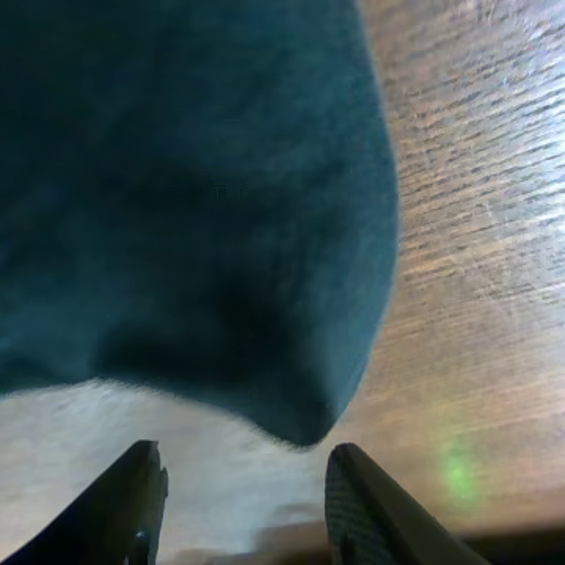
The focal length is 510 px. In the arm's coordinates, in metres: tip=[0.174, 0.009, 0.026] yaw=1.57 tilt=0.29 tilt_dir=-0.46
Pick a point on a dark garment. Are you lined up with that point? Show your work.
Dark garment: at (71, 195)
Spot straight below the gripper: (262, 341)
Gap right in the picture ~ -0.041 m
Gap up in the picture ~ 0.034 m
Picture right, in the arm's axes = (cos(yaw), sin(yaw)) = (cos(1.57), sin(1.57)) = (0.001, 1.000)
Picture up, in the arm's axes = (-sin(yaw), cos(yaw)) = (-1.000, 0.001)
Move = gap right * picture right + gap up * picture up = -0.041 * (0.001, 1.000) + 0.034 * (-1.000, 0.001) = (-0.034, -0.041) m
New position = tip + move = (0.174, 0.009) + (-0.034, -0.041) = (0.140, -0.032) m
Distance to move = sqrt((-0.034)**2 + (-0.041)**2) = 0.053 m
Lined up (within 0.02 m)? 0.053 >= 0.02, so no
